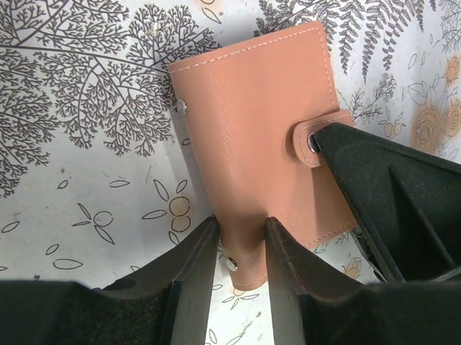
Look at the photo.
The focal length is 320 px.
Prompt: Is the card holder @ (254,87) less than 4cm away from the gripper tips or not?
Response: No

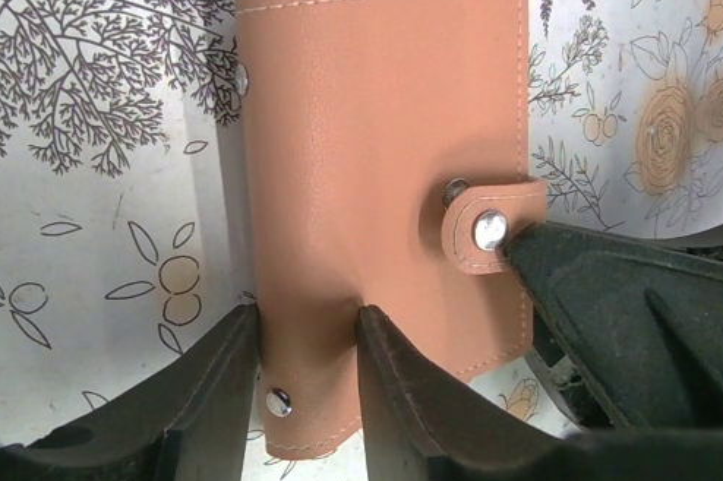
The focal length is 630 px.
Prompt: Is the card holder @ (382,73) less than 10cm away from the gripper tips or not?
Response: Yes

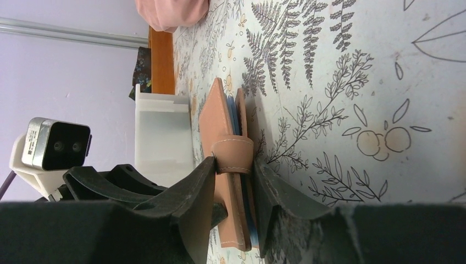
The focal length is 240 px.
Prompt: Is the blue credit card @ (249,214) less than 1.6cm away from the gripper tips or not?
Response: No

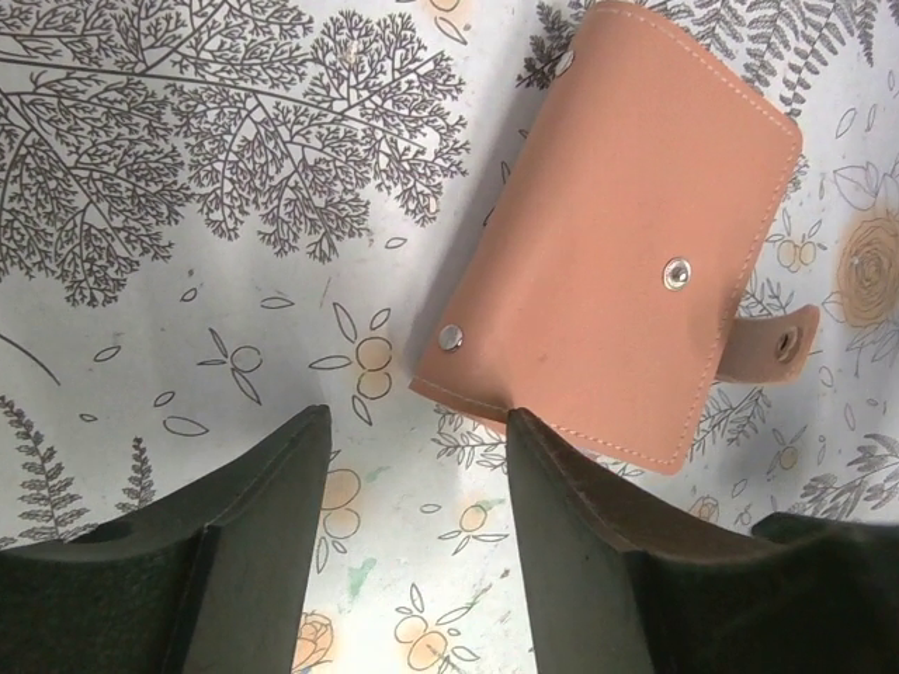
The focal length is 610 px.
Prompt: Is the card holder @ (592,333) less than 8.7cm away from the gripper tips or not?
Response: Yes

